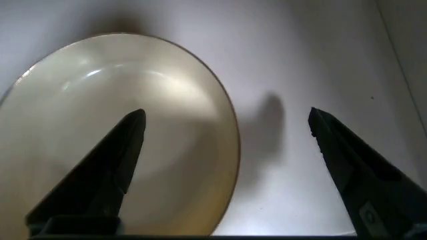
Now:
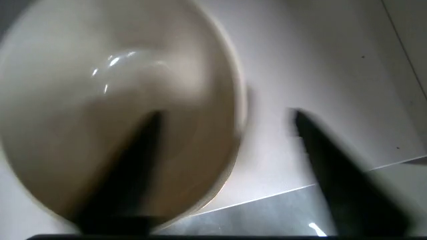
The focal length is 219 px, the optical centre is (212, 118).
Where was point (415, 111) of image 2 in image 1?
[416, 157]
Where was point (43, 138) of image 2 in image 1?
out of view
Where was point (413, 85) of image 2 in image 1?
[415, 129]
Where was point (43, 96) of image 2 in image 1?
out of view
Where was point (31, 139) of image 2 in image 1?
out of view
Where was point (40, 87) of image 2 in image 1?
out of view
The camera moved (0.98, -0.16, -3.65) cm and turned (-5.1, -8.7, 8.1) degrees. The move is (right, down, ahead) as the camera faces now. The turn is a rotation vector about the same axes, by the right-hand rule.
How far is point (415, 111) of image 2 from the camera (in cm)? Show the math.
In image 1: (416, 157)
Lens distortion: small
Without the rotation = (416, 157) rotated by (5.1, 8.7, -8.1) degrees = (490, 106)
Disparity in x = 490 - 415 = 75 px
Pixels from centre = 490 - 212 = 278 px
Depth = (focal length · move right - pixels from centre · move ahead) / disparity = (219 · 0.98 - 278 · (-3.65)) / 75 = (214.62 - (-1014.7)) / 75 = 1229.32 / 75 = 16.4 cm
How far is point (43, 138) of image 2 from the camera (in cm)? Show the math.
In image 1: out of view, so can't triangulate
Estimated depth ≈ 16.0 cm
